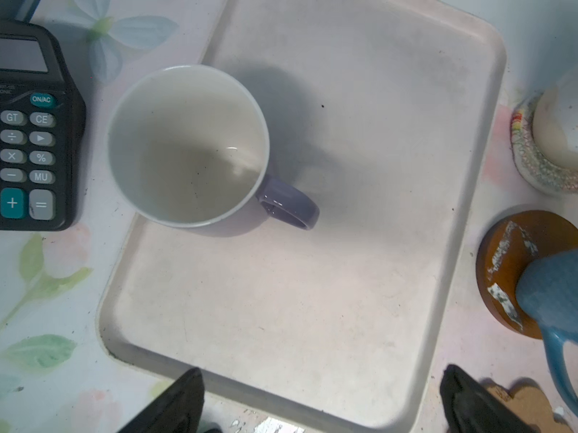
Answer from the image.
[request] Compare the calculator located at (x=33, y=100) and the handle located at (x=288, y=205): which is nearer the fingertips?
[reply] the handle
[request] Would moving the gripper 47 mm in its pointing direction leave it still before the tray located at (x=302, y=316)?
[reply] yep
[request] Is the tray located at (x=302, y=316) left or right of the gripper, and by how much? (Unit: millimeters)
[reply] left by 14 mm
